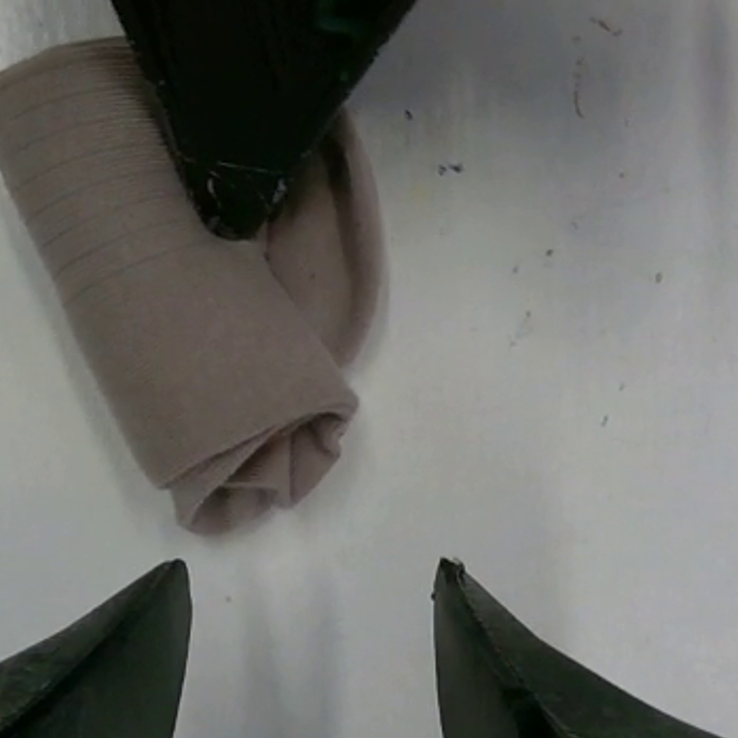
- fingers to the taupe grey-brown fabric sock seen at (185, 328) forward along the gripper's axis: 5 centimeters
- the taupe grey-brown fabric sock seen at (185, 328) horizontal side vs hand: left
